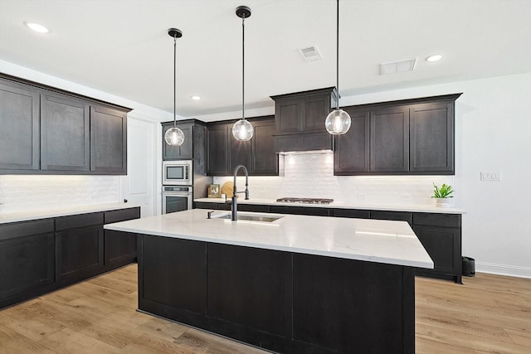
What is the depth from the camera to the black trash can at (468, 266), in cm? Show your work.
Edge pixels: (469, 257), (469, 276)
Actual span parallel to the image plane ≈ 26.6 cm
Span in pixels = 276 - 257 = 19 px
Focal length ≈ 260 px
Distance from the camera = focal length × actual span / span in pixels = 260 × 26.6 / 19 = 364.0 cm
